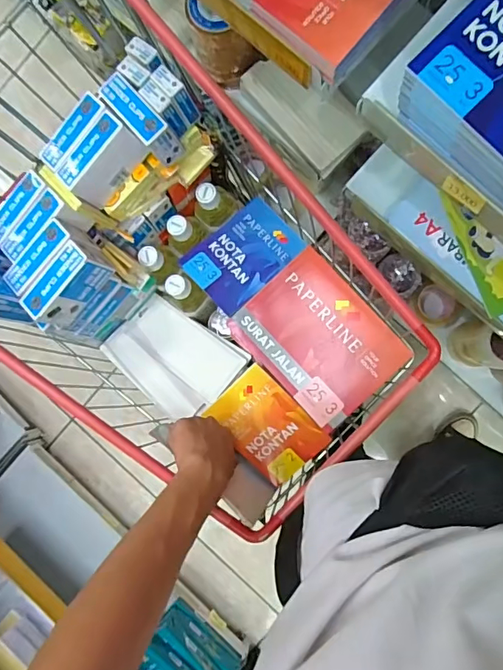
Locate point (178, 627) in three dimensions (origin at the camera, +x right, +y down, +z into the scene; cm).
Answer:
(-17.0, 68.5, 108.3)

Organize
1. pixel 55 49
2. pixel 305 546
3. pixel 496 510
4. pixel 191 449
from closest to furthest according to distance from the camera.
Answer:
pixel 496 510 → pixel 305 546 → pixel 191 449 → pixel 55 49

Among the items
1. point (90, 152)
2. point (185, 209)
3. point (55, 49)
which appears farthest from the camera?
point (55, 49)

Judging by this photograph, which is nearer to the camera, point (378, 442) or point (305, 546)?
point (305, 546)

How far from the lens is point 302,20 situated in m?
0.513

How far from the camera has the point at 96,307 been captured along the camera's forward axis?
2.107 feet

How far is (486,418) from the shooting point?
4.198 ft

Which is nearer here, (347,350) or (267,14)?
(267,14)

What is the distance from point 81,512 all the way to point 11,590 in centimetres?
33.4

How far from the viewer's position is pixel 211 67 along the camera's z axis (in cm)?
81.0

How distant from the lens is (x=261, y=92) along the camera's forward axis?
819 mm

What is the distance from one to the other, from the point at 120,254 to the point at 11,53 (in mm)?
1258

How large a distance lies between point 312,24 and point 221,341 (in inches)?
16.07

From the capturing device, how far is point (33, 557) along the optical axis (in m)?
1.283

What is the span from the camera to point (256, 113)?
0.866 meters

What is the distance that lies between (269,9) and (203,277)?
32.3cm

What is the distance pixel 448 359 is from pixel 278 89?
723mm

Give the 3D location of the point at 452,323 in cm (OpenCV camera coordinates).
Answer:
(47.7, -2.7, 110.1)

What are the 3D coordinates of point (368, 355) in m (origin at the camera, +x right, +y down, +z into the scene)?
(0.159, 0.028, 0.632)

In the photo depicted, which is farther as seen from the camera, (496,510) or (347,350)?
(347,350)

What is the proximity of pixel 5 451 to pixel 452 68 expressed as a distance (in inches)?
52.59

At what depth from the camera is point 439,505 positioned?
0.369m

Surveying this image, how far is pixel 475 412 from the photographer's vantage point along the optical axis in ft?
4.195
